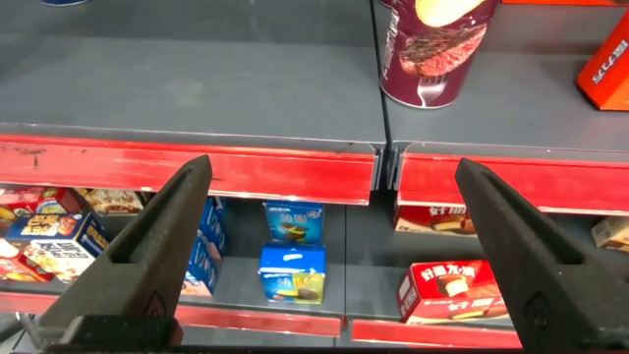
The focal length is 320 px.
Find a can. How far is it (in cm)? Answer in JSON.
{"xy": [437, 28], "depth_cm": 20.2}
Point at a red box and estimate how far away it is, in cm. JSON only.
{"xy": [448, 291], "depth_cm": 44.9}
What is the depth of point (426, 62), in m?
0.22
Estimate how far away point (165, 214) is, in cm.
9.0
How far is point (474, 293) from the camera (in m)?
0.45
